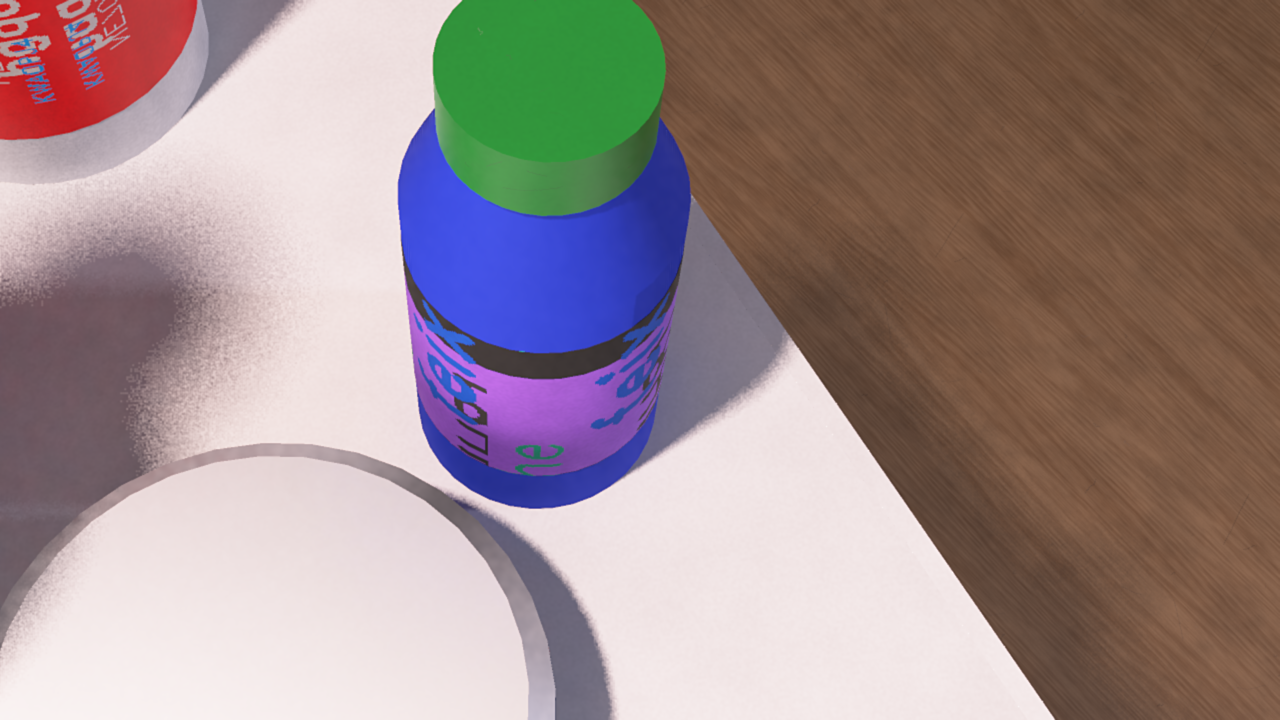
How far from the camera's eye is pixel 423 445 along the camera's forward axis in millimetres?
322

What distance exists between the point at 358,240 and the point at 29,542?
7.9 centimetres

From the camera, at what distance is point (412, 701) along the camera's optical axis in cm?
26.6

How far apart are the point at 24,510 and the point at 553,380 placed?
0.102 metres

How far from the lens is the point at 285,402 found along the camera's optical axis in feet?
1.063

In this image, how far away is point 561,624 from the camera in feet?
1.015

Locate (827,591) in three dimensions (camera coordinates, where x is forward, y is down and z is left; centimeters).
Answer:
(31.5, 4.0, -3.2)

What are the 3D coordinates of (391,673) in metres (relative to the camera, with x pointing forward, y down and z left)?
(0.268, 0.046, 0.036)

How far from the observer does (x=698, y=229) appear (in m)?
0.345

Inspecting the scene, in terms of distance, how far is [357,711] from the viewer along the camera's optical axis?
0.870ft

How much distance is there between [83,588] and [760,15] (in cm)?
178.7

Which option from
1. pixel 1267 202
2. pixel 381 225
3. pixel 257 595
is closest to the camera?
pixel 257 595

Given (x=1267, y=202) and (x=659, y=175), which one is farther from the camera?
(x=1267, y=202)

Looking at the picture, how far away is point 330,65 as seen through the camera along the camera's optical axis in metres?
0.356

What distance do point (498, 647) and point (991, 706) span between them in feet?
0.292

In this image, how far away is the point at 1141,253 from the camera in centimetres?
189.4

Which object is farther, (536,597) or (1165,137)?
(1165,137)
